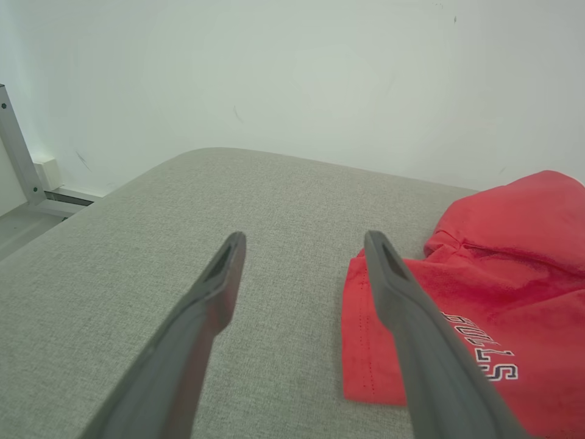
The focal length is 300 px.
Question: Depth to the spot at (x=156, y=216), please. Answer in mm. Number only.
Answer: 330

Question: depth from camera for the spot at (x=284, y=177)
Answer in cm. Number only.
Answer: 42.6

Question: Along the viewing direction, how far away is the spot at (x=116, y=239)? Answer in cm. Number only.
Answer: 29.4

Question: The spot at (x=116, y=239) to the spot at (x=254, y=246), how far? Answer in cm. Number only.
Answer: 13.8

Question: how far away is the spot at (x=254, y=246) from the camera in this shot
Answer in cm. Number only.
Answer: 28.8

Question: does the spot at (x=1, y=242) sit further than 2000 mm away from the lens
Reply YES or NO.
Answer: NO

